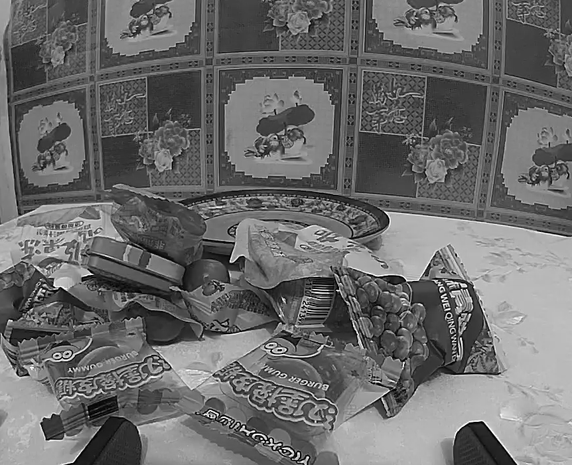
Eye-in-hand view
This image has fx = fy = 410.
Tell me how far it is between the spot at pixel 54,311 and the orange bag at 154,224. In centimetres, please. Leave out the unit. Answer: 5.4
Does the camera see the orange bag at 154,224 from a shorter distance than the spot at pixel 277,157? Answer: yep
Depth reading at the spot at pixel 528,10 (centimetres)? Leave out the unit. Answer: 33.0
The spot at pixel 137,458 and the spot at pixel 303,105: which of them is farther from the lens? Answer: spot at pixel 303,105
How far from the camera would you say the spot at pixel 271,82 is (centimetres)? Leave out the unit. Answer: 40.2
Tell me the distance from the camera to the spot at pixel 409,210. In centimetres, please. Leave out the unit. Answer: 41.8
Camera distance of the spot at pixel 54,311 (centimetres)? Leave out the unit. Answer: 14.2
